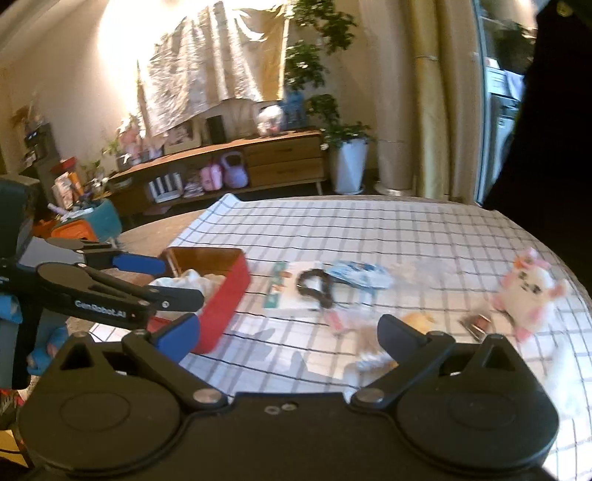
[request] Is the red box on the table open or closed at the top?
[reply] Open
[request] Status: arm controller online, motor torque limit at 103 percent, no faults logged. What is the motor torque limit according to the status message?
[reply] 103 percent
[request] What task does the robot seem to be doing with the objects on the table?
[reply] Sorting or packing items into a box
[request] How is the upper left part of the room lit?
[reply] Bright light falls on the wall there, making it look washed out.
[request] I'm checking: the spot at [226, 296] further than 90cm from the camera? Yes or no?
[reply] no
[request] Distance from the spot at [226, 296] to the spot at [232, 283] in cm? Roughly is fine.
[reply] 3
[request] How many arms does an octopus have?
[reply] Eight
